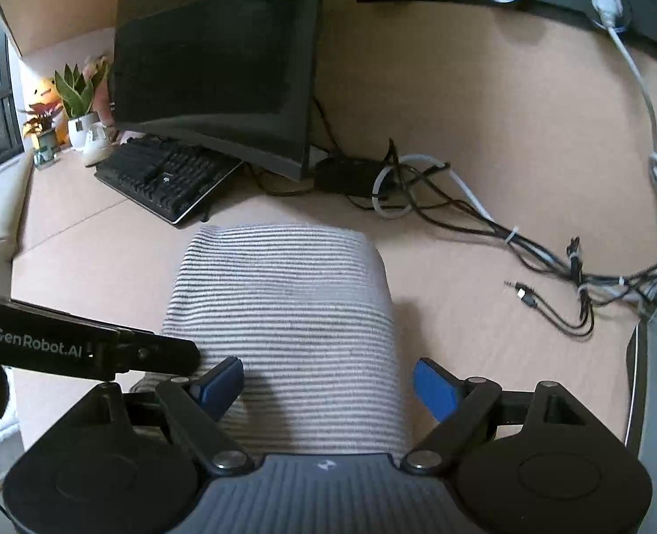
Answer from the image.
How far does the camera sit from the spot at pixel [549, 206], in m? No need to be exact.
0.34 meters
What's the range from the camera to the spot at pixel [540, 365], in m? No need to be exact.
0.24 meters
The spot at pixel [450, 421] and the spot at pixel [288, 93]: which one is nearer to the camera?
The spot at pixel [450, 421]
How far into the scene is the spot at pixel [88, 304], counting from the camera, in m? No need to be exact.
0.29 meters
For this image, determine the depth of the spot at pixel [488, 216]. Use m. No need to be exact.
0.37 meters
